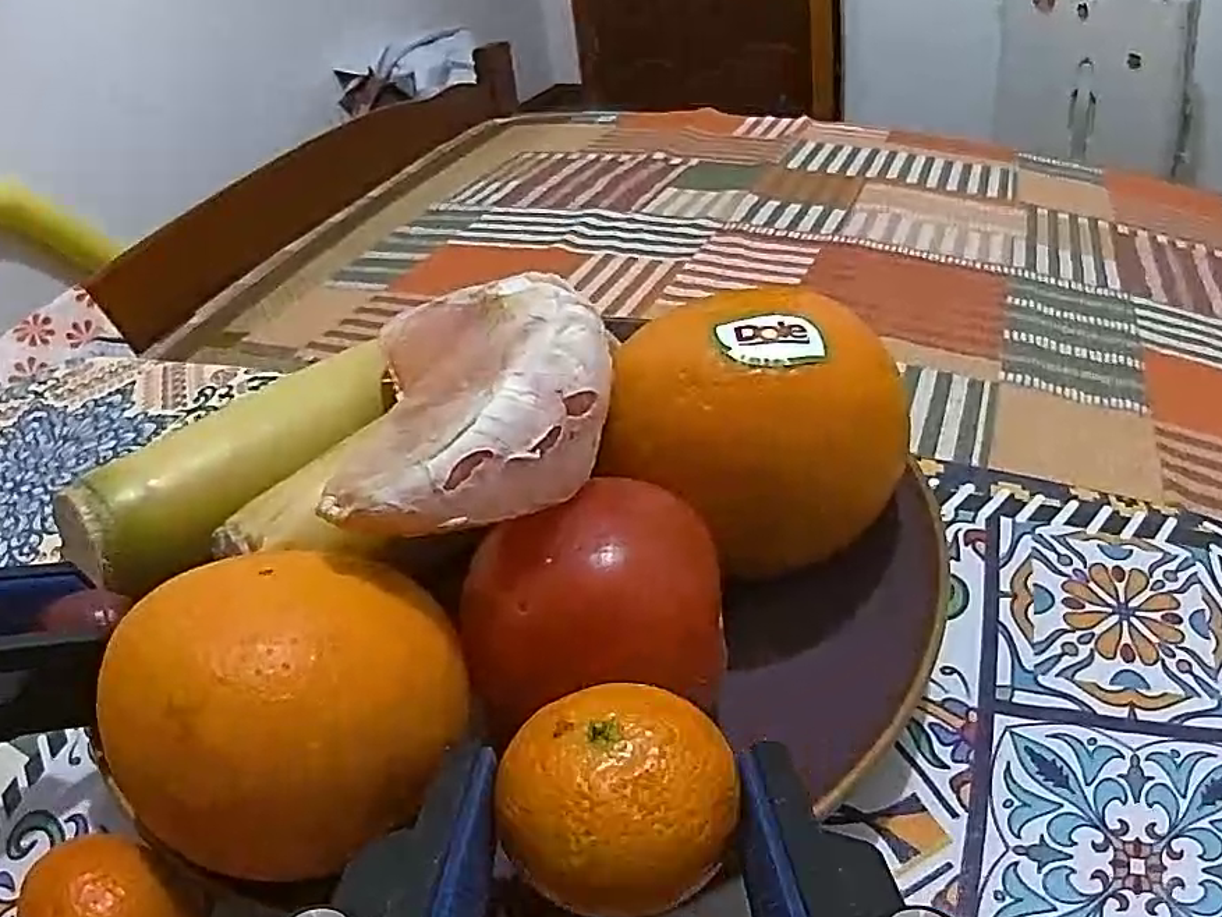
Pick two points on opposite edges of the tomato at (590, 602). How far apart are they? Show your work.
True span ≈ 4.2 cm
Opposite edges: (460, 622), (721, 583)
Span in the image = sqrt((721 - 460)^2 + (622 - 583)^2) = 264 px
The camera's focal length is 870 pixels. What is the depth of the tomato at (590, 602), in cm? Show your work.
Depth = focal length * true span / span in the image = 870 * 4.2 / 264 = 13.8 cm
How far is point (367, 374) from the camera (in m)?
0.211
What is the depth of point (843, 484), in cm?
15.8
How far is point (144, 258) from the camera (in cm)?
73.3
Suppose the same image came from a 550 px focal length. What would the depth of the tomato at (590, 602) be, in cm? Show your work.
Depth = focal length * true span / span in the image = 550 * 4.2 / 264 = 8.8 cm
